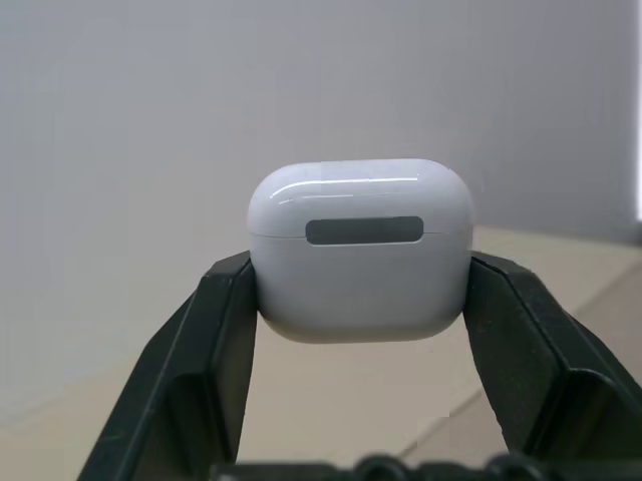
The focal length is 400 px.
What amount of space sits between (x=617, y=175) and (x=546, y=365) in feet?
3.40

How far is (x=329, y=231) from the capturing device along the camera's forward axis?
8.2cm

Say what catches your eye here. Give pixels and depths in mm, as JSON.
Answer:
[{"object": "white case", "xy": [360, 249], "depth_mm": 83}]

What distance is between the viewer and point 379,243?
0.274 ft

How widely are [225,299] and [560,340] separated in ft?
0.18

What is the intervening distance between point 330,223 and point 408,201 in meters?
0.02

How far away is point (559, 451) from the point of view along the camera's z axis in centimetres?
6.4

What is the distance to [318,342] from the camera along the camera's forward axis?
9.1cm

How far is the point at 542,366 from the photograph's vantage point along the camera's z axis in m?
0.06

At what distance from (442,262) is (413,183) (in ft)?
0.06

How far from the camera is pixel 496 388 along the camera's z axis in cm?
7.6

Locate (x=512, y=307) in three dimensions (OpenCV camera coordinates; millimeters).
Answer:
(35, 12, 71)

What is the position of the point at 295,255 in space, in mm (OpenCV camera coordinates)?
(-5, 3, 84)

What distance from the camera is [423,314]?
0.09m

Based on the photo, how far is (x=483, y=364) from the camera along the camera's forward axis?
3.22 inches
